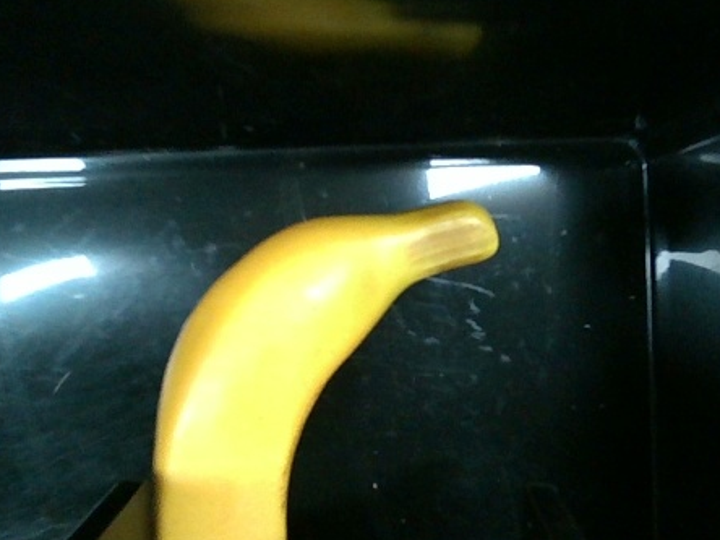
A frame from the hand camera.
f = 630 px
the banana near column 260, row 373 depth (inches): 5.7
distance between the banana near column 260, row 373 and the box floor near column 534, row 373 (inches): 3.4
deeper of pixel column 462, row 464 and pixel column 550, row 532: pixel column 462, row 464
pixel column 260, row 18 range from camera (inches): 4.0
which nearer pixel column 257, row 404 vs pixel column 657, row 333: pixel column 257, row 404
